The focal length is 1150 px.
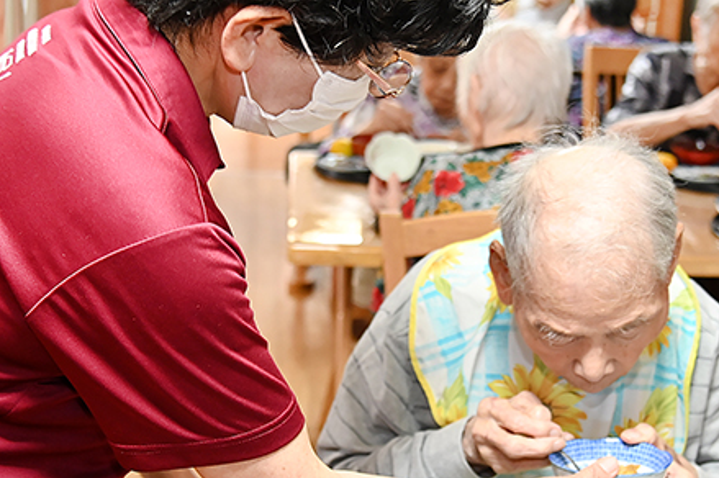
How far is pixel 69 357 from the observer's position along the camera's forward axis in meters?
0.92

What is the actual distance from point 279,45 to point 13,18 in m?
1.94

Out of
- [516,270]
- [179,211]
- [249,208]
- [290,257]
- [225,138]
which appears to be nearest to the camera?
[179,211]

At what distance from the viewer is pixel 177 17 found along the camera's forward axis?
1006mm

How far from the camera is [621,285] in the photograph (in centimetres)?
128

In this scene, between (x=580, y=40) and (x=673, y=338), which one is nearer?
(x=673, y=338)

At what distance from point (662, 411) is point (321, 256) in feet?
3.86

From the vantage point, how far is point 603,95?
4277 mm

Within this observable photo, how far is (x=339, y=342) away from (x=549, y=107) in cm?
78

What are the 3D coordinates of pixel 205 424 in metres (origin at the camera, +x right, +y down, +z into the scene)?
(-0.13, 0.15, 0.95)

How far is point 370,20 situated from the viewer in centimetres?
99

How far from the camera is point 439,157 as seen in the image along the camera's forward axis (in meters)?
2.61

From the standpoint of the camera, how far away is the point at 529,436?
1.32m

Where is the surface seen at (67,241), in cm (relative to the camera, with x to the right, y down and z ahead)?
(-23, 0, 90)

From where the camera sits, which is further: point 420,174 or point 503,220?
point 420,174

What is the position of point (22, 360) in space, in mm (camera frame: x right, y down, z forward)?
(-281, 102, 967)

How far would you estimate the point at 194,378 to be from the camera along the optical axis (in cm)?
93

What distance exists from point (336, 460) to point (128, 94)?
748mm

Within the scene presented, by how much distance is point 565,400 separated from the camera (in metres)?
1.49

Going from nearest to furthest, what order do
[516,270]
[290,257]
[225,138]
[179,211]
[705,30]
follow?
[179,211] → [516,270] → [290,257] → [705,30] → [225,138]

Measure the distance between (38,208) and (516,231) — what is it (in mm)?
616

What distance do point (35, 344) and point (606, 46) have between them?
11.6 ft

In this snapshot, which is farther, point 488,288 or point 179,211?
point 488,288
